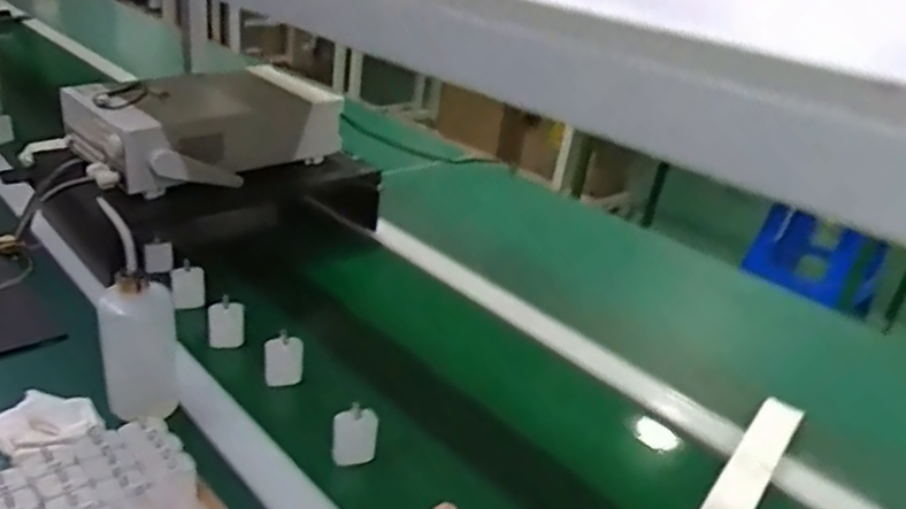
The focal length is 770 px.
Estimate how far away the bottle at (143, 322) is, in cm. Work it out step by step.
Edges: (105, 199), (124, 421)
Physical span: about 23.7 cm
Span in pixels = sqrt((124 - 105)^2 + (421 - 199)^2) = 223 px
Distance from the camera = focal length * physical span / span in pixels = 770 * 23.7 / 223 = 81.8 cm
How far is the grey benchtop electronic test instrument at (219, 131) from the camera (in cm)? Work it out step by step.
Edges: (66, 135), (344, 103)
Physical span: about 42.4 cm
Span in pixels = sqrt((344 - 66)^2 + (135 - 103)^2) = 280 px
Distance from the camera = focal length * physical span / span in pixels = 770 * 42.4 / 280 = 116.6 cm
